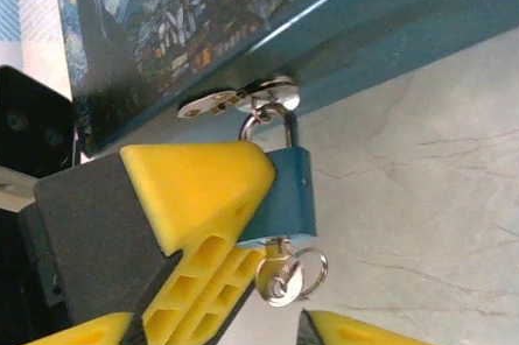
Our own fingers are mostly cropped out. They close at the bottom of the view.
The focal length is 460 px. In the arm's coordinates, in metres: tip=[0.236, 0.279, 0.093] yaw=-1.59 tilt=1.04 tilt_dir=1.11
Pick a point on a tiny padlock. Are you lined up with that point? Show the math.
Tiny padlock: at (285, 215)
Going straight down, the gripper lands at: (451, 265)
Error right in the picture ≈ -0.015 m
Error up in the picture ≈ 0.020 m
Picture right, in the arm's axes = (cos(yaw), sin(yaw)) = (cos(-1.59), sin(-1.59)) = (-0.019, -1.000)
Picture up, in the arm's axes = (-sin(yaw), cos(yaw)) = (1.000, -0.019)
Move = error right × picture right + error up × picture up = -0.015 × (-0.019, -1.000) + 0.020 × (1.000, -0.019) = (0.020, 0.015) m
New position = tip + move = (0.236, 0.279) + (0.020, 0.015) = (0.256, 0.294) m
Length of the move = √(0.020² + 0.015²) = 0.025 m
Lined up (within 0.02 m)? 0.025 ≥ 0.02, so no
